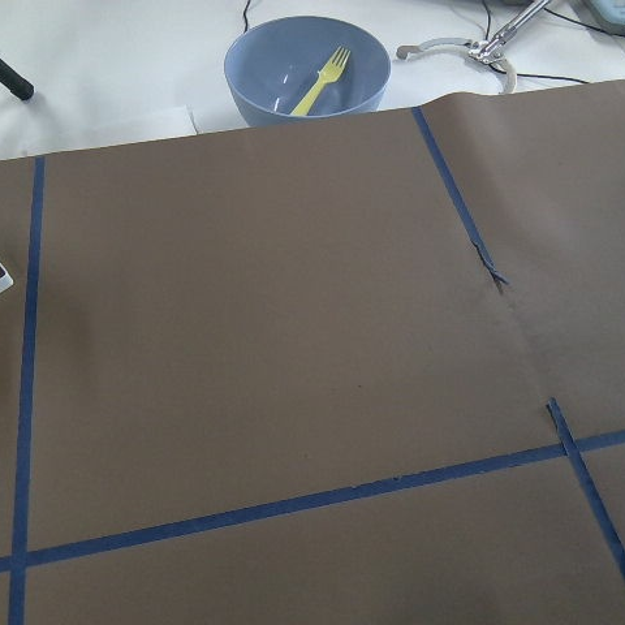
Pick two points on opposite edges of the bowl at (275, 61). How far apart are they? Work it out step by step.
Physical span: about 19.2 cm
Opposite edges: (226, 77), (388, 56)
Span in the image = sqrt((388 - 226)^2 + (77 - 56)^2) = 163 px
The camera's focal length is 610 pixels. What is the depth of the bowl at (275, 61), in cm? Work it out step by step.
Distance = focal length * physical span / span in the image = 610 * 19.2 / 163 = 71.9 cm
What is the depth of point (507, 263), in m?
0.546
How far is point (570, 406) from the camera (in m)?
0.472
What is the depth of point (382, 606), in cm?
39.5
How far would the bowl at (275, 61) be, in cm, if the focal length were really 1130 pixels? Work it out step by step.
Distance = focal length * physical span / span in the image = 1130 * 19.2 / 163 = 133.1 cm
